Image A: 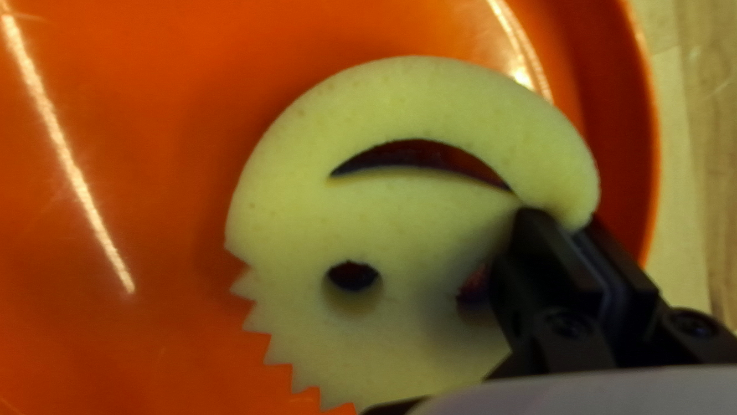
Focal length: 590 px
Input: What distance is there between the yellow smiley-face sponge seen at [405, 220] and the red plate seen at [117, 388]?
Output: 12.7 centimeters
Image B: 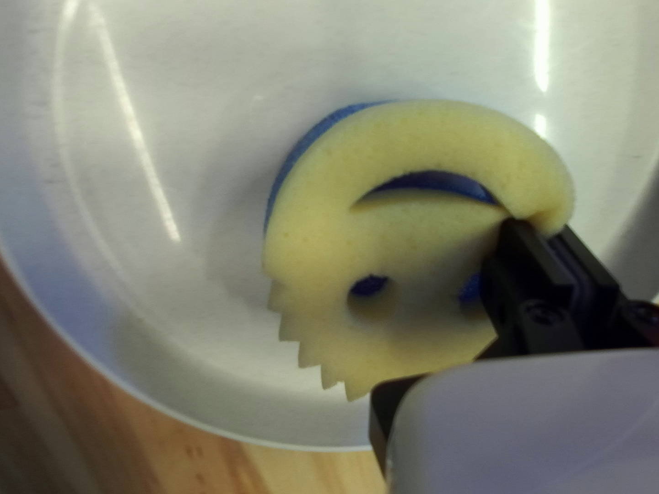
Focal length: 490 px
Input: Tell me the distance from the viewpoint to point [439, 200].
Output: 14.0 centimeters
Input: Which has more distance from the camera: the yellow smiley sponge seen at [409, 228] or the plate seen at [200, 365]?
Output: The plate
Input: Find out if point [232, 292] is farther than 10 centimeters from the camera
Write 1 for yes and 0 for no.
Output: 1
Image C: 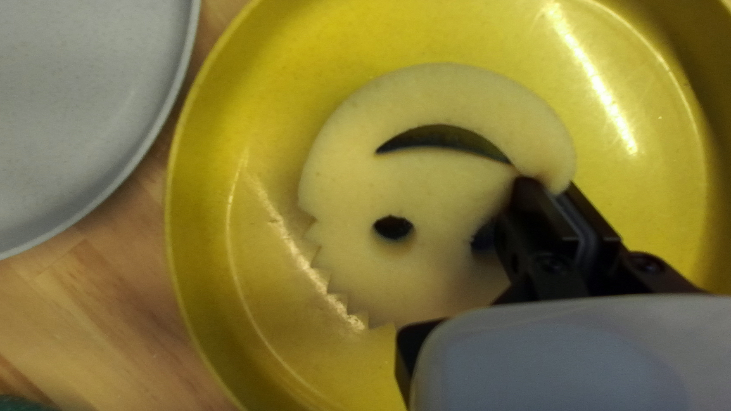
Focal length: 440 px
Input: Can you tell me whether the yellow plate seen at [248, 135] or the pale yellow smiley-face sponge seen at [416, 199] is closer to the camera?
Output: The pale yellow smiley-face sponge
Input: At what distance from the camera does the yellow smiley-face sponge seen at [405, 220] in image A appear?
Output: 15.0 centimeters
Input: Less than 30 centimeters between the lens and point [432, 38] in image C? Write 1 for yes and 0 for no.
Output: 1
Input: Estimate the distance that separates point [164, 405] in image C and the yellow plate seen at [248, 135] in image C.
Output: 13.8 centimeters
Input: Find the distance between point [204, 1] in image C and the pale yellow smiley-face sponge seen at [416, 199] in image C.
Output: 11.4 centimeters
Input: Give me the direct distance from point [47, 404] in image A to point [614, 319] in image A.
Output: 18.5 centimeters
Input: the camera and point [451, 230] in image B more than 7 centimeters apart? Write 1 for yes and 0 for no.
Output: 1
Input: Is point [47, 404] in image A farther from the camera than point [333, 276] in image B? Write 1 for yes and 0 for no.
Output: 1
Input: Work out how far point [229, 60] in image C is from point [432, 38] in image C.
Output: 7.9 centimeters
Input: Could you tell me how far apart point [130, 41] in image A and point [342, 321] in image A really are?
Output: 9.9 centimeters
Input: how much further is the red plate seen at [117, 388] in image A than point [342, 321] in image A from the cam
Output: 3.7 centimeters
